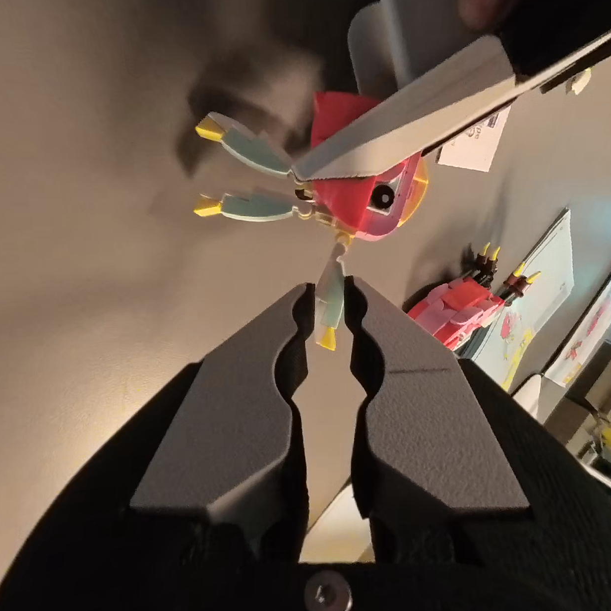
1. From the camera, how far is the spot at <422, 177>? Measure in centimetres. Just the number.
14.3
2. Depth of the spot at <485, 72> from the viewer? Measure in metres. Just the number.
0.105
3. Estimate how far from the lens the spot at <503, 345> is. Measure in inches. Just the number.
13.7
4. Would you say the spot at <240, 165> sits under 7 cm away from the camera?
No
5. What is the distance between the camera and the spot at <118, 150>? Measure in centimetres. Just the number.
13.6
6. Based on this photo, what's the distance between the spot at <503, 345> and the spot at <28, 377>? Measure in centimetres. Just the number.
34.3
